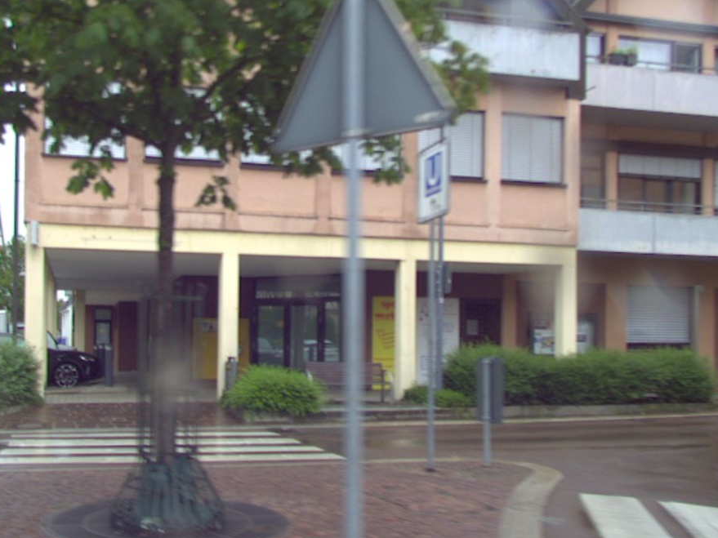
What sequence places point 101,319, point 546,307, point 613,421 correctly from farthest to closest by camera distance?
point 101,319
point 546,307
point 613,421

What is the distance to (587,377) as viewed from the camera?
18.1m

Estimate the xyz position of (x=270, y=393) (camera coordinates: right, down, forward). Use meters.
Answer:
(-1.59, 2.17, 14.40)

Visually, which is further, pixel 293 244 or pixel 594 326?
pixel 594 326

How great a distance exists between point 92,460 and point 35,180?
318 inches

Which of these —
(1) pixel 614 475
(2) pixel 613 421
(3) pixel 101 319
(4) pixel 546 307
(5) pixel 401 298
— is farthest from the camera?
(3) pixel 101 319

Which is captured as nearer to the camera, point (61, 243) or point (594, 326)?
point (61, 243)

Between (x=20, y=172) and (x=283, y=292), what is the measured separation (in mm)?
11240

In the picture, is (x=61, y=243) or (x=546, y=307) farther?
(x=546, y=307)

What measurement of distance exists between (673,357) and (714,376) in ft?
3.31

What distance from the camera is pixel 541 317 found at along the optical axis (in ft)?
73.3

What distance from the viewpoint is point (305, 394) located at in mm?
14685

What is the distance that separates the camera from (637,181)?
89.4 feet

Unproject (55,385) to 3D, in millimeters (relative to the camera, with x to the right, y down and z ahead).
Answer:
(-7269, 2703, 18705)

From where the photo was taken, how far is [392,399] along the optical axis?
18.0 metres

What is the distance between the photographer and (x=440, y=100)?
10.7 ft

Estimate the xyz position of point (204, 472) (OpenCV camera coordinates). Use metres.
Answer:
(-4.26, 5.45, 21.82)

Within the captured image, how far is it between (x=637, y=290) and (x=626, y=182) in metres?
5.37

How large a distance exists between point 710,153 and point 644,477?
17.5 metres

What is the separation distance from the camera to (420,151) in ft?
31.4

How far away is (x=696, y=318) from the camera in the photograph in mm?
20684

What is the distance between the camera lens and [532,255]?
63.2 ft

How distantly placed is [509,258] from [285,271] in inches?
227
